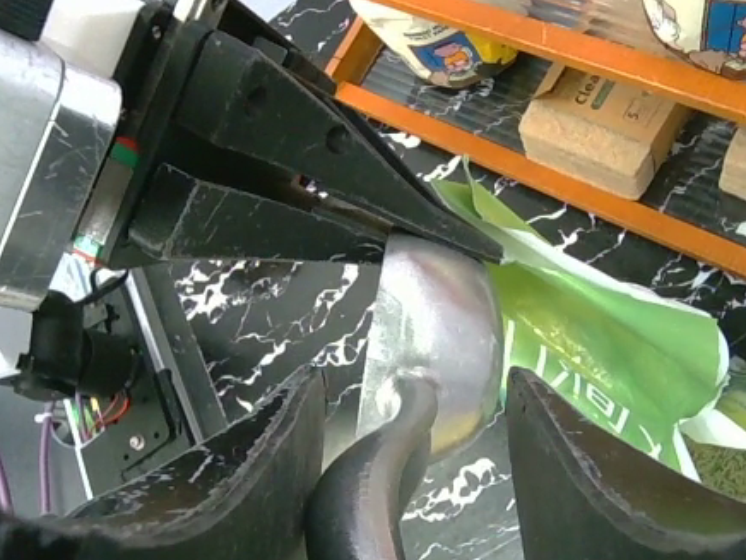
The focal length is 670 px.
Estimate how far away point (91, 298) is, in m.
0.703
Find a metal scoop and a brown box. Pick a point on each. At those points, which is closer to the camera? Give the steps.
Metal scoop: at (430, 386), depth ≈ 18.0 cm
Brown box: at (589, 127), depth ≈ 48.3 cm
Compare the depths: 18.0 < 48.3
Answer: metal scoop
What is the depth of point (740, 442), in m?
0.254
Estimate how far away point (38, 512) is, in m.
0.677
